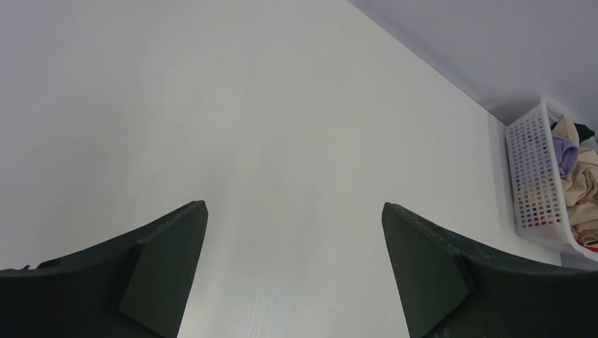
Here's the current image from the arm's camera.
Operator: Please give distance of the lilac t-shirt at column 563, row 151 from the spot at pixel column 541, row 145. (in m) Leave out the unit.
Robot: 0.042
Operator: Tell me: the lilac t-shirt at column 563, row 151 or the spot at pixel column 324, row 256, which is nearer the camera?
Robot: spot at pixel column 324, row 256
Operator: What is the distance between the camera and the spot at pixel column 361, row 57 (m)? Leave out the unit.
Robot: 0.547
Operator: distance from camera to the spot at pixel column 541, row 145 (m)? Leave out the unit.
Robot: 0.646
Operator: what is distance between the spot at pixel column 540, row 190 and the spot at pixel column 324, row 256
(in m) Leave out the unit.
Robot: 0.530
Operator: Between the spot at pixel column 392, row 91 and the spot at pixel column 554, row 90, what's closest to the camera?
Robot: spot at pixel column 392, row 91
Operator: Tell me how far it is between the spot at pixel column 361, row 57 and the spot at pixel column 404, row 27. (in m) Leave out the unit.
Robot: 0.153
Operator: What's the depth to the spot at pixel column 404, row 27 (m)? Leave out the unit.
Robot: 0.618
